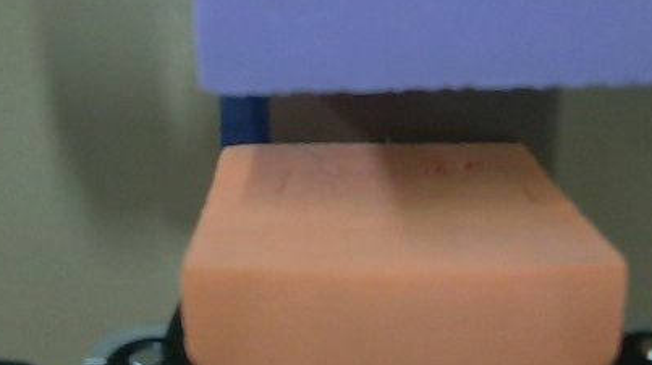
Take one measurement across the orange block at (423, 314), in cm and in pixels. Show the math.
Real size ~ 6.2 cm
Edge pixels: (183, 314), (623, 314)
Apparent size = 623 - 183 = 440 px
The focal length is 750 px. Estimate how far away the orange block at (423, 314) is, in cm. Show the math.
Depth = focal length * real size / apparent size = 750 * 6.2 / 440 = 10.6 cm
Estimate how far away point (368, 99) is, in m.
0.154
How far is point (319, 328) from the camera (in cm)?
10.6
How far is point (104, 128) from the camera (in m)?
0.155
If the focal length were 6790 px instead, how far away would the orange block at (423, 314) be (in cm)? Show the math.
Depth = focal length * real size / apparent size = 6790 * 6.2 / 440 = 95.7 cm
